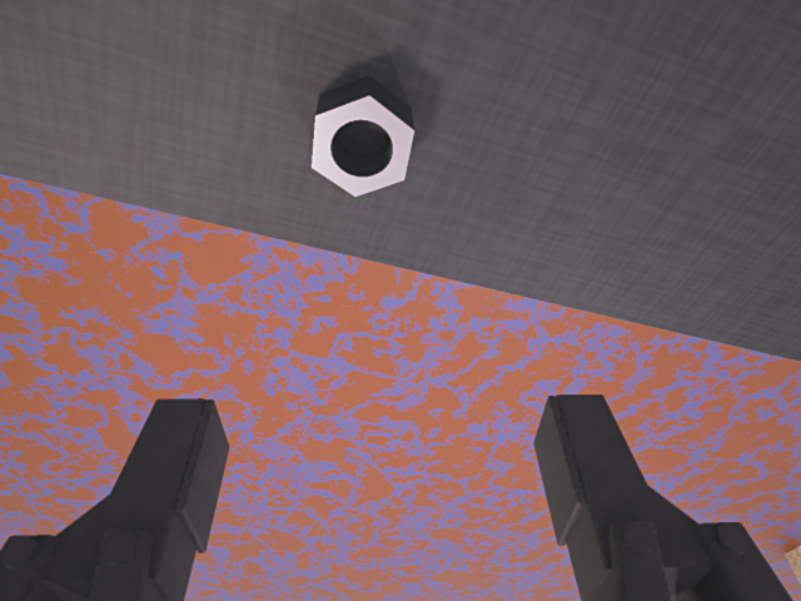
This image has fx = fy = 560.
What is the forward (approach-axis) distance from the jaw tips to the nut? 0.111 meters
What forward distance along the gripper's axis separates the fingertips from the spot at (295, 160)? 0.120 meters
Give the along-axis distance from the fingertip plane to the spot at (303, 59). 0.120 meters
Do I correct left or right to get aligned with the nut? left
